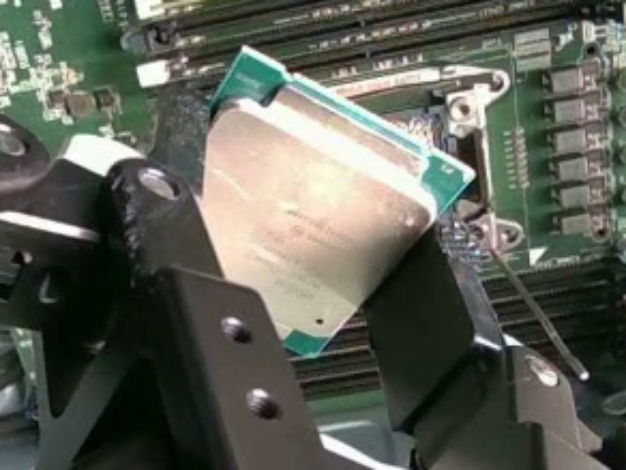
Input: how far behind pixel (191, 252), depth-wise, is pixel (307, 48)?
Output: Around 17.4 centimeters
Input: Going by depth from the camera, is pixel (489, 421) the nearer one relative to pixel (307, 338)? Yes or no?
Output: Yes
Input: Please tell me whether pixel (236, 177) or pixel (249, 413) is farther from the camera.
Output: Pixel (236, 177)
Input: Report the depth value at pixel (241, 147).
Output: Around 13.9 centimeters
